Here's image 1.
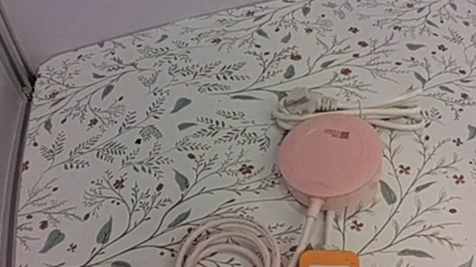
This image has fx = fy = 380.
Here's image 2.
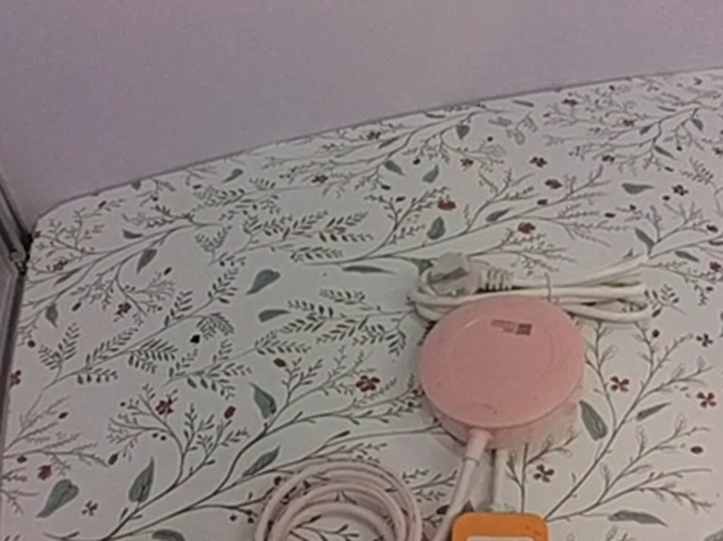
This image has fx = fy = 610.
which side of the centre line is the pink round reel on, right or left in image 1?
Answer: right
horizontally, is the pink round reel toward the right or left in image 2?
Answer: right
